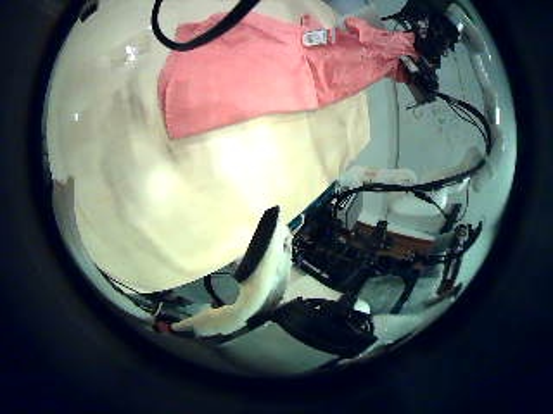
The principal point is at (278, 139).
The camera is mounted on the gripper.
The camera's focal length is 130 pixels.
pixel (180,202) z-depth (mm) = 159
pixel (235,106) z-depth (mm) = 184
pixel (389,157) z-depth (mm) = 982
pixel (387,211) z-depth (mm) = 1104
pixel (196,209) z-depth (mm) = 174
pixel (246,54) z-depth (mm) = 201
